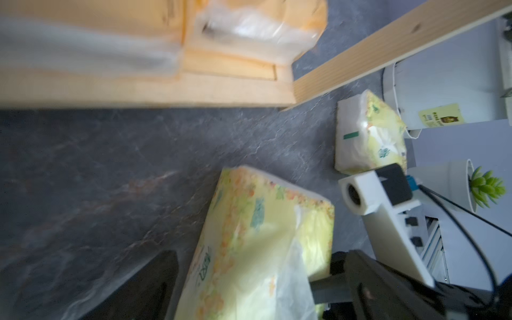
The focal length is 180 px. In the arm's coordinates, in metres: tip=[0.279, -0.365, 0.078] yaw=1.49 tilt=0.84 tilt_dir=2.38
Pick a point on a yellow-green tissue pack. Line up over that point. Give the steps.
Yellow-green tissue pack: pixel (370, 127)
Spot straight below the gripper: (216, 235)
Error right in the image ~ 0.169 m
Error up in the image ~ 0.100 m
Image right, in the arm's axes = (cos(yaw), sin(yaw)) = (cos(1.49), sin(1.49)) = (0.081, 0.997)
Image up, in the arm's axes = (-sin(yaw), cos(yaw)) = (-0.997, 0.081)
Move = error right * image right + error up * image up = 0.169 * (0.081, 0.997) + 0.100 * (-0.997, 0.081) = (-0.086, 0.177) m
Goal = tip + move = (0.279, -0.365) + (-0.086, 0.177) = (0.193, -0.188) m
Distance to move = sqrt((-0.086)**2 + 0.177**2) = 0.197 m
Lined up to begin with (within 0.02 m)? 0.197 >= 0.02, so no
